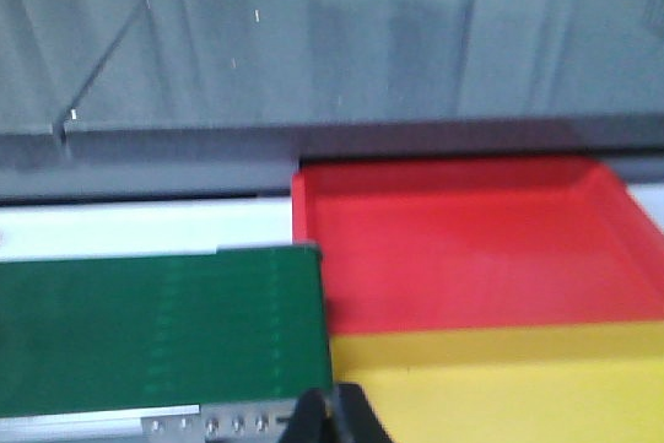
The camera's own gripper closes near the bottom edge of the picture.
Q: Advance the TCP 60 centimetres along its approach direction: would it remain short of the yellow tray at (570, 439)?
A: Nope
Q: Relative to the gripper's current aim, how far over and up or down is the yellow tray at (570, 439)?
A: Right: 15.9 centimetres / down: 17.8 centimetres
